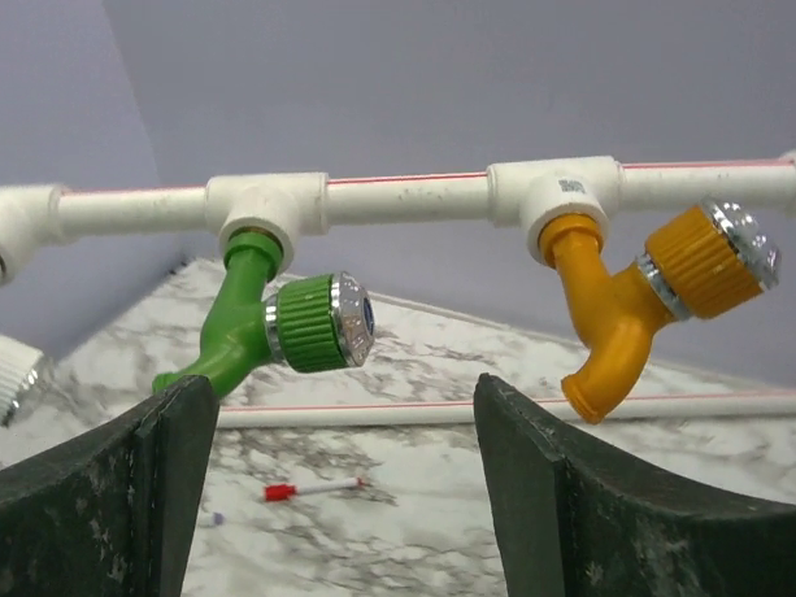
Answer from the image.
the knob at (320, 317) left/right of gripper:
Left
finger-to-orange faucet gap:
128 mm
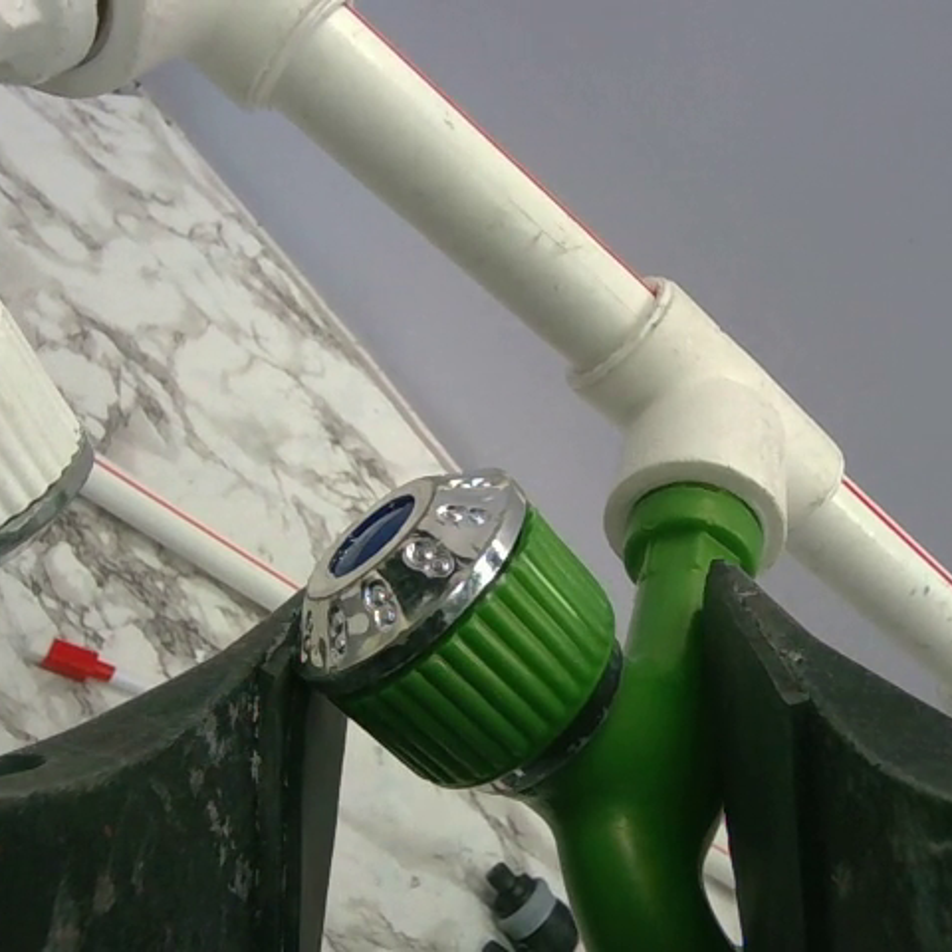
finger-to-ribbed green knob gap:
46 mm
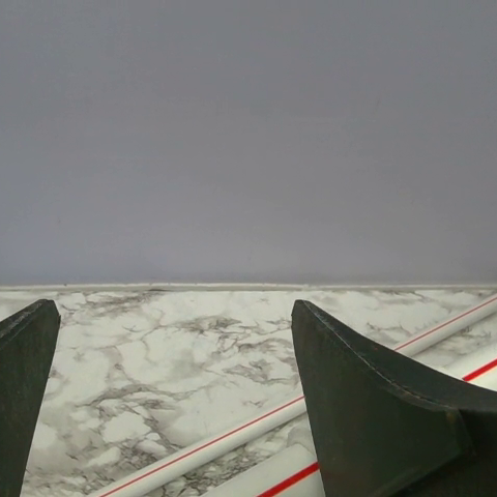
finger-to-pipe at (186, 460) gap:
419 mm
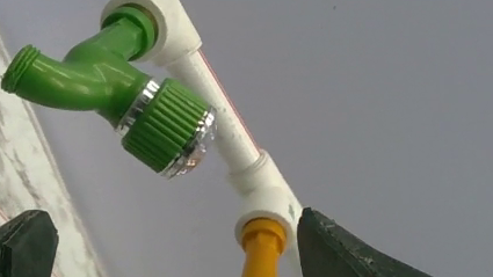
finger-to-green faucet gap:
61 mm
